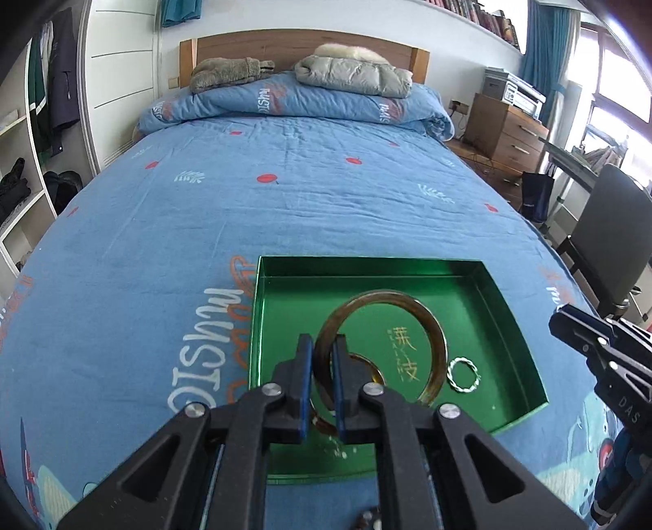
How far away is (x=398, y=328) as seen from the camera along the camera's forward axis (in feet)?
0.84

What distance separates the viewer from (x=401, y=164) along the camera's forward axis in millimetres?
633

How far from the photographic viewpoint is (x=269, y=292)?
27.3 centimetres

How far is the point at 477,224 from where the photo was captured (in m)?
0.46

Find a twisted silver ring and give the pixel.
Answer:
[462,374]

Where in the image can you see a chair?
[611,240]

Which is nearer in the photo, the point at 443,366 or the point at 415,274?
the point at 443,366

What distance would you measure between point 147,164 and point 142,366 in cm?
62.1

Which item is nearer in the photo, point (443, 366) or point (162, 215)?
point (443, 366)

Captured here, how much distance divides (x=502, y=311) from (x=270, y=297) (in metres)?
0.29

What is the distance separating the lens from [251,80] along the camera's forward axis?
86.1cm

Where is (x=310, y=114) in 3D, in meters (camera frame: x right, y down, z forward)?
(-0.053, -0.698, 0.931)

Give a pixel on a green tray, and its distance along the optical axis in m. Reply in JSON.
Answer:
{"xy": [513, 326], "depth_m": 0.235}

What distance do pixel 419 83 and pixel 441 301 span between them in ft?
5.23

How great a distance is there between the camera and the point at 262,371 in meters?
0.21

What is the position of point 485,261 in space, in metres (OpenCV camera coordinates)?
(0.280, -0.022, 0.366)

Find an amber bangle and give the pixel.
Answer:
(438, 338)

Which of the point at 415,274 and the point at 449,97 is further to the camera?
the point at 449,97

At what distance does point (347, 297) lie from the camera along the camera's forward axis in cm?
27.8

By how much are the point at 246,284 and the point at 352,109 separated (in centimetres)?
101.5

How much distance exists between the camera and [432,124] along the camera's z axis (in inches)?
39.85
